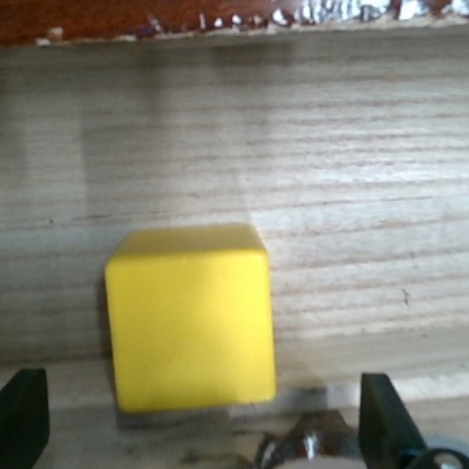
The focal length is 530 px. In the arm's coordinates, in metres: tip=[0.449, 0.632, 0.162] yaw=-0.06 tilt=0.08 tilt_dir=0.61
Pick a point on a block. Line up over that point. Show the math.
Block: at (190, 319)
Going straight down, the gripper lands at: (209, 385)
Gap right in the image ~ -0.005 m
Gap up in the image ~ 0.021 m
Image right, in the arm's axes = (cos(yaw), sin(yaw)) = (cos(-0.06), sin(-0.06)) = (0.998, -0.060)
Image up, in the arm's axes = (-sin(yaw), cos(yaw)) = (0.060, 0.998)
Move = gap right * image right + gap up * image up = -0.005 * (0.998, -0.060) + 0.021 * (0.060, 0.998) = (-0.004, 0.021) m
New position = tip + move = (0.449, 0.632) + (-0.004, 0.021) = (0.445, 0.653) m
Length of the move = sqrt((-0.004)**2 + 0.021**2) = 0.021 m
Lined up before moving (within 0.02 m)? 0.021 >= 0.02, so no
